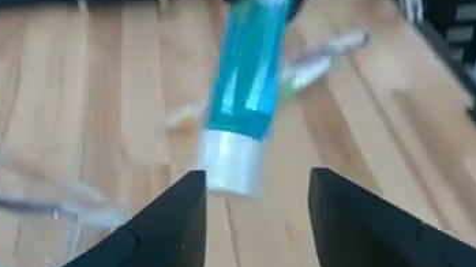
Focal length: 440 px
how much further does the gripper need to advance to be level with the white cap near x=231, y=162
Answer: 42 millimeters
